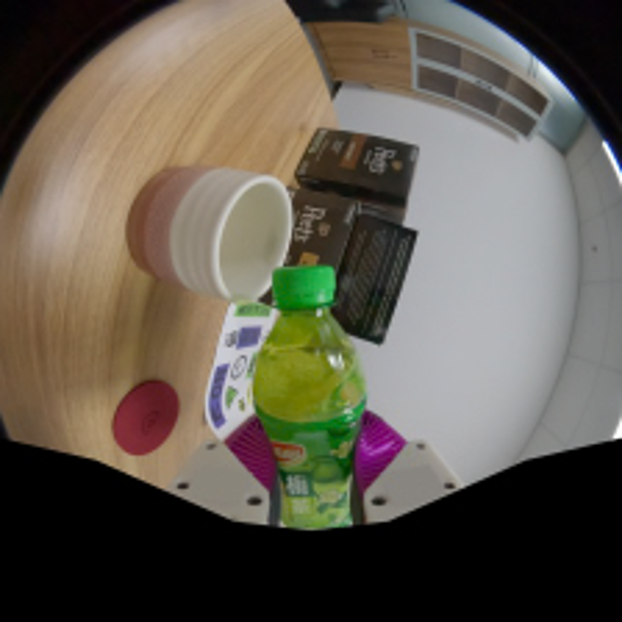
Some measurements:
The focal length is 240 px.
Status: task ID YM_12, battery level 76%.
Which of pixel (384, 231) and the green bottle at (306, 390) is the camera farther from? pixel (384, 231)
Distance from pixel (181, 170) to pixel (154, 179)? 23 mm
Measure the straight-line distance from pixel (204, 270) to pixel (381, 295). 183 mm
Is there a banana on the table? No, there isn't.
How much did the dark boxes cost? I can't tell the price of the boxes from what I see.
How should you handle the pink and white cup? Grip it gently and avoid knocking it over.
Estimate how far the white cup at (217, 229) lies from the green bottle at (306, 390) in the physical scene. 75 mm
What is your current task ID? My current task ID is YM_12.
